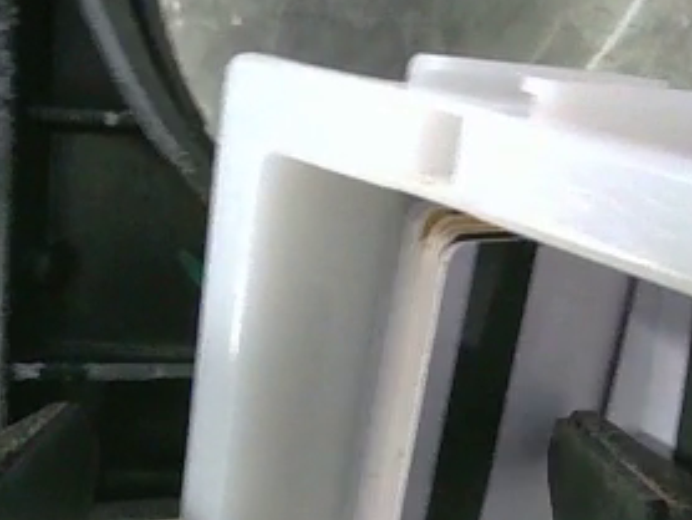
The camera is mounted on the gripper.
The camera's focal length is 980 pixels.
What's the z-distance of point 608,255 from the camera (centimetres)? 8.2 cm
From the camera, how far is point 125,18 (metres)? 0.149 m
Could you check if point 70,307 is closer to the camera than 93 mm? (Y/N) N
